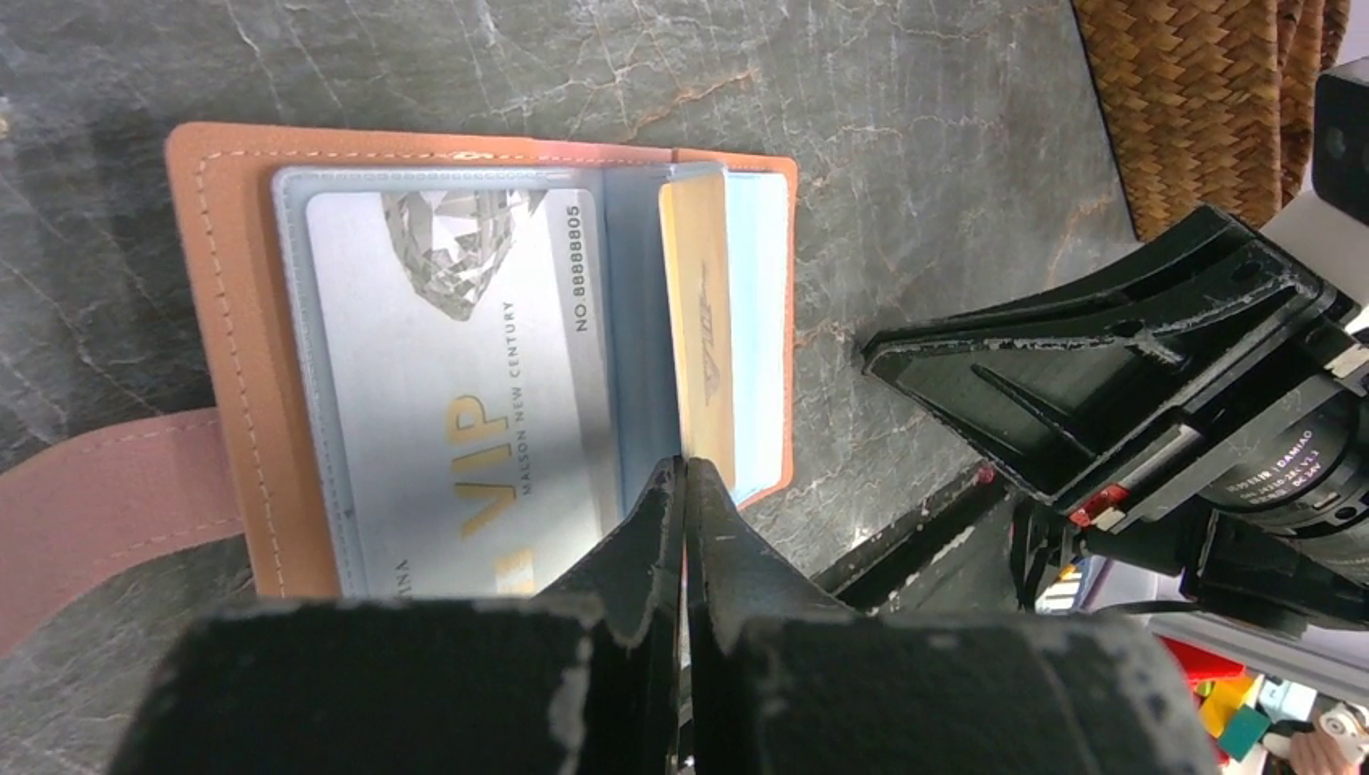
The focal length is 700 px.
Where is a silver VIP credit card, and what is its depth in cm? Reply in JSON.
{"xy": [439, 262], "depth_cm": 12.0}
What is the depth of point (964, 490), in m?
0.365
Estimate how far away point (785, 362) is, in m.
0.216
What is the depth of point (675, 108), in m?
0.179
